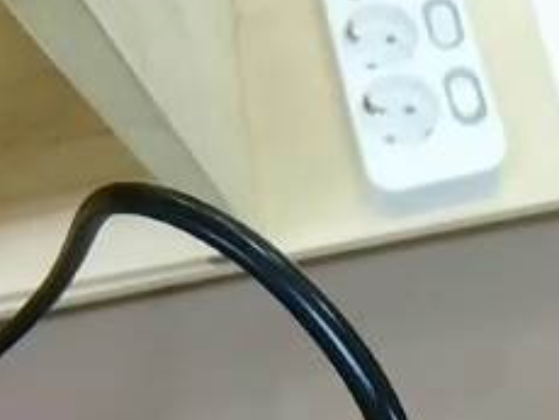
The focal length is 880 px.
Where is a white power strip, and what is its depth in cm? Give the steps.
Pixel: (426, 125)
Opposite edges: (339, 65), (471, 29)
Span in the image = √((471 − 339)² + (65 − 29)²) = 137 px
Actual span ≈ 6.8 cm
Distance = focal length × actual span ÷ span in the image = 880 × 6.8 ÷ 137 = 43.7 cm
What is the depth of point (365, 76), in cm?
42.5
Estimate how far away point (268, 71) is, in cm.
47.3
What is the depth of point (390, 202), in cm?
42.6
